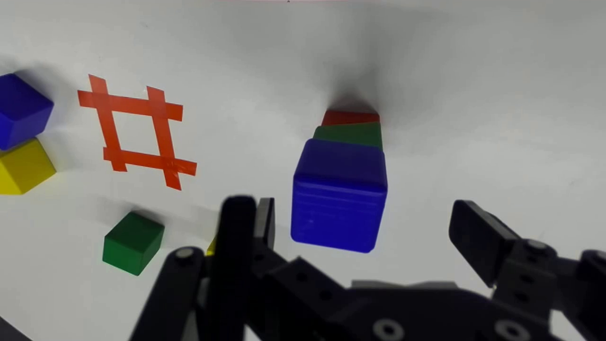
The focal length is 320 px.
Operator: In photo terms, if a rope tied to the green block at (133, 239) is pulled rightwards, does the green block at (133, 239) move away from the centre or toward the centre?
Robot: Toward the centre
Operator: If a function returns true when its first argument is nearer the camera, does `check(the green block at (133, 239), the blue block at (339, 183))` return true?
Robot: No
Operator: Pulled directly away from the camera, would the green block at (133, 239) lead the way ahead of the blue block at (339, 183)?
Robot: Yes
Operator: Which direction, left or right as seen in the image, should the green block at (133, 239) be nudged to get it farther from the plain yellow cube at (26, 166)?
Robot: Right
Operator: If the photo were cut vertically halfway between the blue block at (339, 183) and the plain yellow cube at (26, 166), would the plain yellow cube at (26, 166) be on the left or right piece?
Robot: Left
